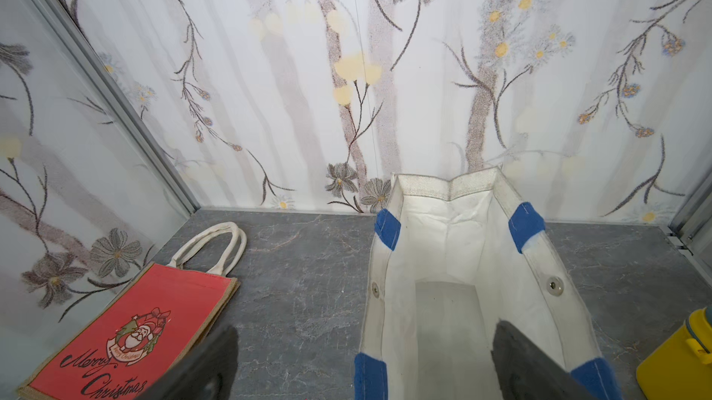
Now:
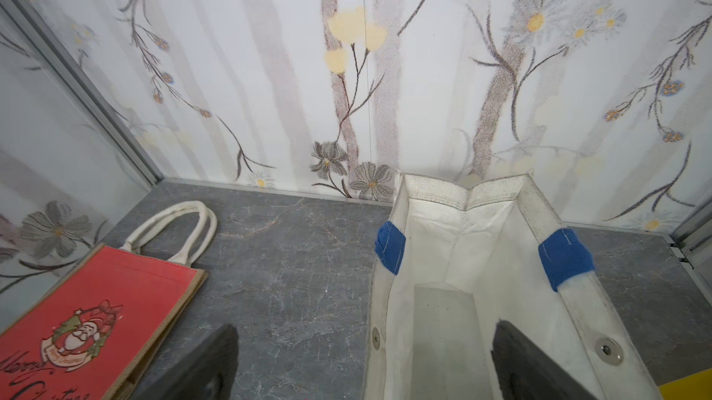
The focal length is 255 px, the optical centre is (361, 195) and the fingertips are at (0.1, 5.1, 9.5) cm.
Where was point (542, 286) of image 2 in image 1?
[513, 253]
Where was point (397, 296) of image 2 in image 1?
[396, 269]
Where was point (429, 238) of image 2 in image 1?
[425, 231]
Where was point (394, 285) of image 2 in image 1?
[392, 259]
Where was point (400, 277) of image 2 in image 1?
[397, 253]
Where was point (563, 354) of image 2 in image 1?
[530, 303]
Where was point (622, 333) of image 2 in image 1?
[563, 271]
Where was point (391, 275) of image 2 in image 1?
[388, 250]
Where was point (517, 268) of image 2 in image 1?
[497, 245]
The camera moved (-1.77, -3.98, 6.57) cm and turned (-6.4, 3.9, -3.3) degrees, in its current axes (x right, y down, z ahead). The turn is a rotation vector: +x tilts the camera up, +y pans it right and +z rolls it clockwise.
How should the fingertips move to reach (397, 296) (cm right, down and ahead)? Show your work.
Same point in image 1: (396, 269)
Lens distortion: small
Corrected for the turn = (396, 269) rotated by (6.4, -3.9, 3.3) degrees = (374, 240)
Shift in y = 240 - 296 = -56 px
Pixels from centre = 240 - 195 = 45 px
Depth = (focal length × move down - pixels from centre × move ahead) / shift = (255 × (-3.98) - 45 × 6.57) / (-56) = (-1014.9 - 295.65) / (-56) = -1310.55 / (-56) = 23.4 cm
Right of the camera ≈ 3.3 cm
Down from the camera ≈ 8.6 cm
Offset = (right, down, depth) - fingertips = (3.3, 8.6, 23.4) - (0.1, 5.1, 9.5) = (3.2, 3.5, 13.9) cm
Would the fingertips close on that exact spot? no
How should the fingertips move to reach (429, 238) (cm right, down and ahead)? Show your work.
Same point in image 1: (425, 231)
Lens distortion: small
Corrected for the turn = (425, 231) rotated by (6.4, -3.9, 3.3) degrees = (405, 205)
Shift in y = 205 - 238 = -33 px
Pixels from centre = 205 - 195 = 10 px
Depth = (focal length × move down - pixels from centre × move ahead) / shift = (255 × (-3.98) - 10 × 6.57) / (-33) = (-1014.9 - 65.7) / (-33) = -1080.6 / (-33) = 32.7 cm
Right of the camera ≈ 8.7 cm
Down from the camera ≈ 5.2 cm
Offset = (right, down, depth) - fingertips = (8.7, 5.2, 32.7) - (0.1, 5.1, 9.5) = (8.6, 0.1, 23.2) cm
Would the fingertips close on that exact spot? no
